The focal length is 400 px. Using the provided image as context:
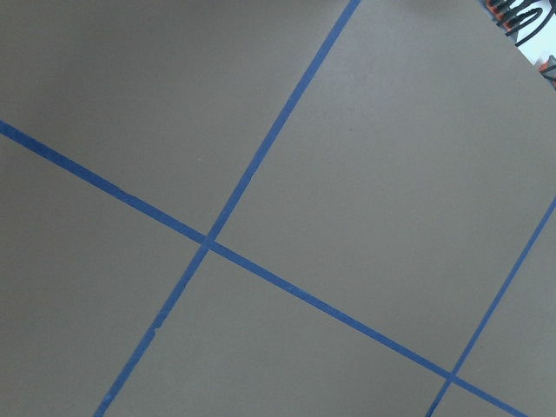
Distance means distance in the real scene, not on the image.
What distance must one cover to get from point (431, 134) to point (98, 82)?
0.366 metres

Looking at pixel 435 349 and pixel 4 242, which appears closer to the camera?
pixel 4 242

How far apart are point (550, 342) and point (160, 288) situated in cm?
58.1

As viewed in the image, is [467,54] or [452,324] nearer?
[467,54]

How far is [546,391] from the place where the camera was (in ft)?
2.041

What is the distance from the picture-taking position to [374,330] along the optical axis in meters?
0.500

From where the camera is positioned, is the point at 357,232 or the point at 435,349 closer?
the point at 357,232

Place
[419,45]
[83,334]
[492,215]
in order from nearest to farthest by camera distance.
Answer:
[83,334] < [419,45] < [492,215]

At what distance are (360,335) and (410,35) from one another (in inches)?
14.01

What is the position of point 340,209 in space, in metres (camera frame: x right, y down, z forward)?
(0.071, -0.001, 0.460)

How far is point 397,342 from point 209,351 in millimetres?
239

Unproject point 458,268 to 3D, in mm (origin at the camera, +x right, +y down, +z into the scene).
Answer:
(235, 76, 528)

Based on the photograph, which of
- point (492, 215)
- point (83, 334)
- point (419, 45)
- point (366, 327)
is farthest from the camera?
point (492, 215)

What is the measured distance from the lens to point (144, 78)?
374 mm

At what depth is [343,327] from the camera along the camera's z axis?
484 millimetres

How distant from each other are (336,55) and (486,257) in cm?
33.4

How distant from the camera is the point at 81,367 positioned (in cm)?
39.2

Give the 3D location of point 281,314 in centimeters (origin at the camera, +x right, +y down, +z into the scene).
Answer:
(0.4, 11.7, 45.5)

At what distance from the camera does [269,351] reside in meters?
0.457

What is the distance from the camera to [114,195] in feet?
1.247

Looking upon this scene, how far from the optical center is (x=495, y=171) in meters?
0.524

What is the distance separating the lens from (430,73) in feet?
1.544

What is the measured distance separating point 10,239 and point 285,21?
0.330 m
